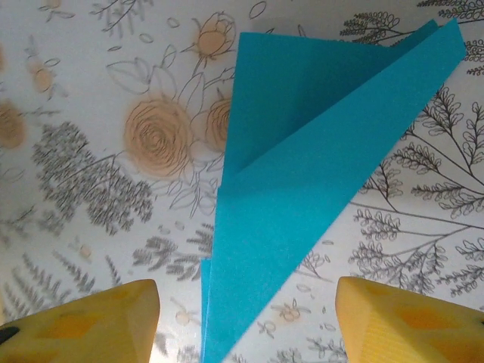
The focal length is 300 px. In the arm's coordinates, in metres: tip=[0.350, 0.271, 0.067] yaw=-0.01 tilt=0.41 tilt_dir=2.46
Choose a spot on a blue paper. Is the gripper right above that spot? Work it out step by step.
Blue paper: pixel (277, 204)
Spot straight below the gripper: (276, 244)
Error right in the image ≈ 0.002 m
Error up in the image ≈ 0.020 m
Image right, in the arm's axes = (cos(yaw), sin(yaw)) = (cos(-0.01), sin(-0.01)) = (1.000, -0.010)
Image up, in the arm's axes = (-sin(yaw), cos(yaw)) = (0.010, 1.000)
Move = error right * image right + error up * image up = 0.002 * (1.000, -0.010) + 0.020 * (0.010, 1.000) = (0.002, 0.020) m
Target = tip + move = (0.350, 0.271) + (0.002, 0.020) = (0.352, 0.291) m
Distance to move = sqrt(0.002^2 + 0.020^2) = 0.02010 m
Lined up (within 0.02 m)? 0.02010 >= 0.02, so no
